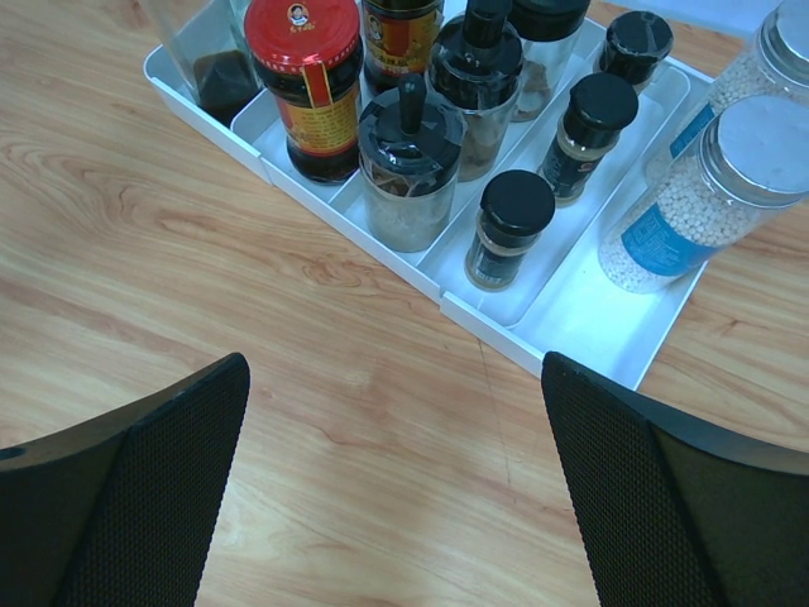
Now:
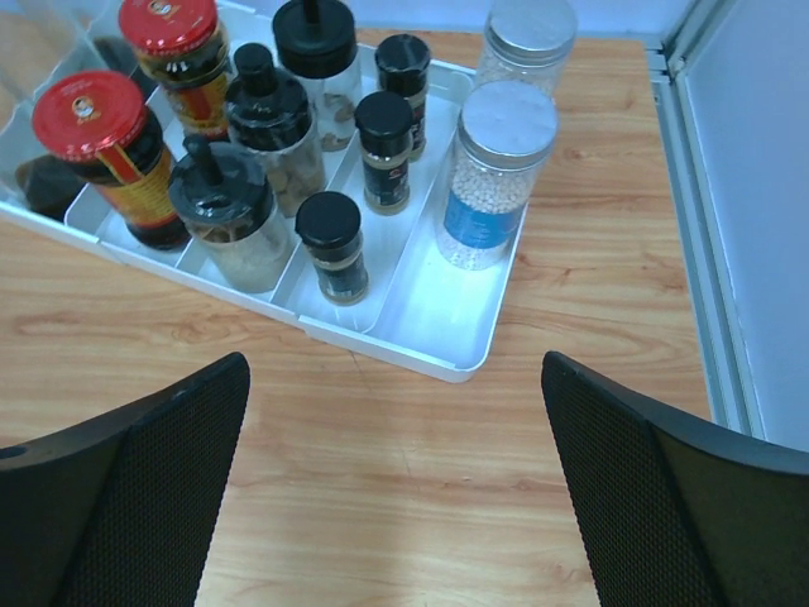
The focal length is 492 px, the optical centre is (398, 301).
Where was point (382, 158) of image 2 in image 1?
[578, 146]
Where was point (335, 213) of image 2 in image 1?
[530, 197]
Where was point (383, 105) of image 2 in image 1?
[607, 89]
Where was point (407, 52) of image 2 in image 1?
[648, 35]
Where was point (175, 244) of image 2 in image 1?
[329, 178]
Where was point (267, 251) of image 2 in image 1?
[428, 213]
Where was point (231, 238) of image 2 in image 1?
[409, 193]
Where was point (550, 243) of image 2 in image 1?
[722, 286]
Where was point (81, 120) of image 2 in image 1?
[294, 29]
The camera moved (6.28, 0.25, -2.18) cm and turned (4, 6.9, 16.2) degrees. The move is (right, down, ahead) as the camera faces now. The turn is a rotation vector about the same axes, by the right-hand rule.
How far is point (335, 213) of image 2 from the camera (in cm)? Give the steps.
Match in image 1: (530, 197)
Lens distortion: small
Without the rotation = (530, 197) rotated by (-4, -6.9, -16.2) degrees = (440, 211)
Parallax in x = 440 − 335 = 105 px
Pixels from centre = 440 − 398 = 42 px
Depth = (focal length × move right − pixels from centre × move ahead) ÷ parallax = (492 × 6.28 − 42 × (-2.18)) ÷ 105 = (3089.76 − (-91.56)) ÷ 105 = 3181.32 ÷ 105 = 30.3 cm
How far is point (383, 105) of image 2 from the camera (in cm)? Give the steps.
Match in image 1: (607, 89)
Lens distortion: small
Without the rotation = (607, 89) rotated by (-4, -6.9, -16.2) degrees = (479, 96)
Parallax in x = 479 − 383 = 96 px
Pixels from centre = 479 − 398 = 81 px
Depth = (focal length × move right − pixels from centre × move ahead) ÷ parallax = (492 × 6.28 − 81 × (-2.18)) ÷ 96 = (3089.76 − (-176.58)) ÷ 96 = 3266.34 ÷ 96 = 34.0 cm
